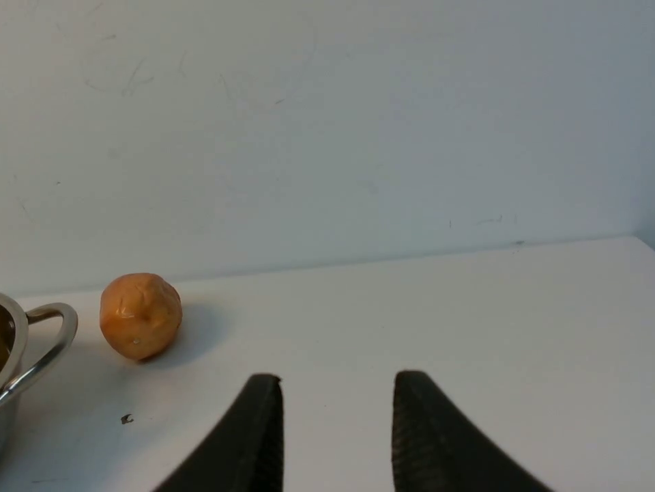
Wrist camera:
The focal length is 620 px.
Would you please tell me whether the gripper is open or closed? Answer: The gripper is open.
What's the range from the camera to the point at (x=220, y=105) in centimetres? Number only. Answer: 55.5
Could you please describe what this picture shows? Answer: A white surface against a pale wall, with a rounded orange-brown object and part of a shiny metal container with a handle at the left, and two dark gripper fingers in the foreground.
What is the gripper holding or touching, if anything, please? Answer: Nothing
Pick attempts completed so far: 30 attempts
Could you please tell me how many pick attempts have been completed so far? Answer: 30 attempts
